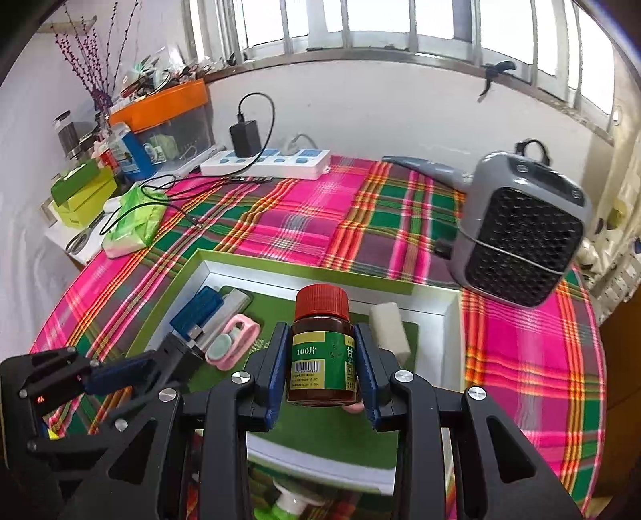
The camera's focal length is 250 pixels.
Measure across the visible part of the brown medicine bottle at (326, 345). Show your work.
Actual span ≈ 2.7 cm
Edges: (292, 345), (354, 345)
Span in the image = 354 - 292 = 62 px
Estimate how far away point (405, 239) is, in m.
0.26
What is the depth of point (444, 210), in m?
0.30
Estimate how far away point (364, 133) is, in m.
0.49
